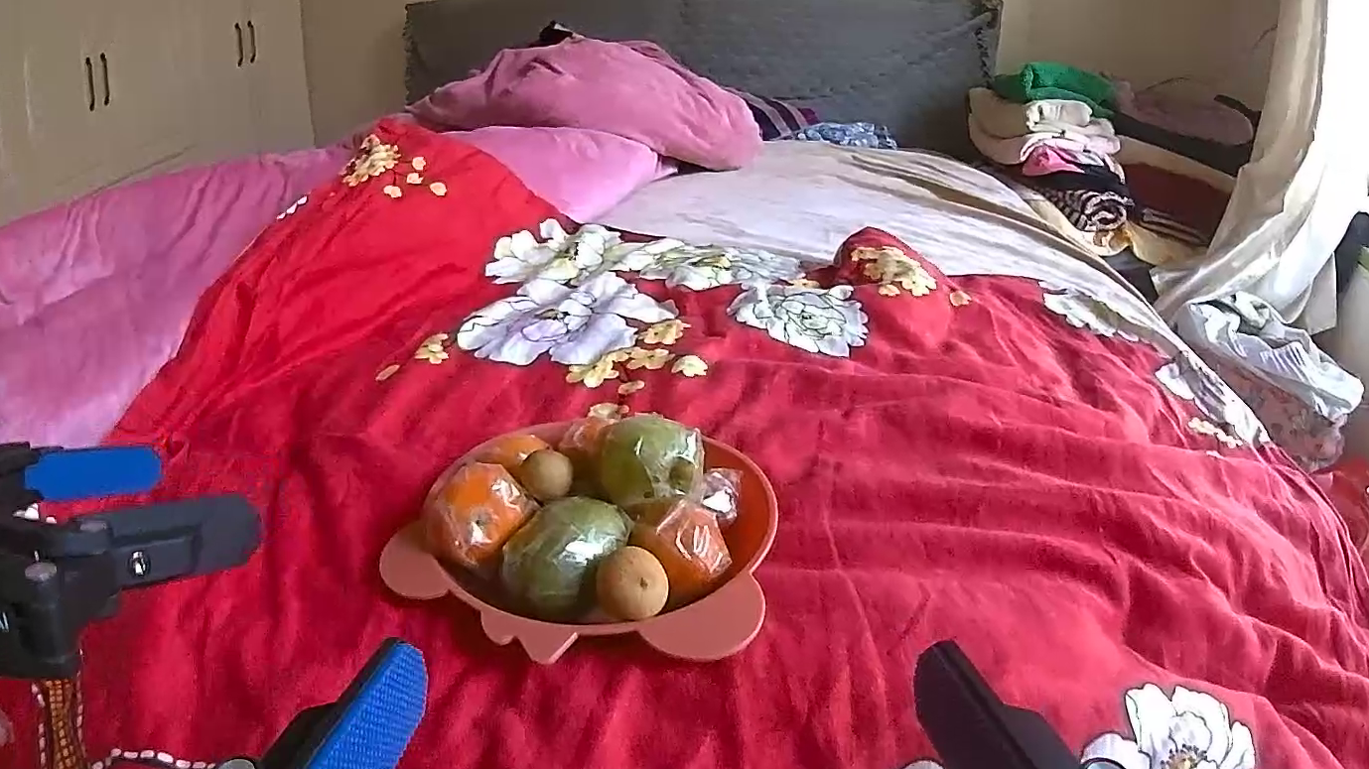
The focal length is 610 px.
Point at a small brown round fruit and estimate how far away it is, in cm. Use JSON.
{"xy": [634, 591], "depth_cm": 20.9}
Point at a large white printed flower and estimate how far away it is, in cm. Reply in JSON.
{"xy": [574, 322], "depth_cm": 43.1}
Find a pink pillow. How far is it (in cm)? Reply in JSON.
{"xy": [628, 89], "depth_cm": 85.5}
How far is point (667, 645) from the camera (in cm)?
20.2
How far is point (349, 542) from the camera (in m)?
0.26
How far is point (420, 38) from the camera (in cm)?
174.3
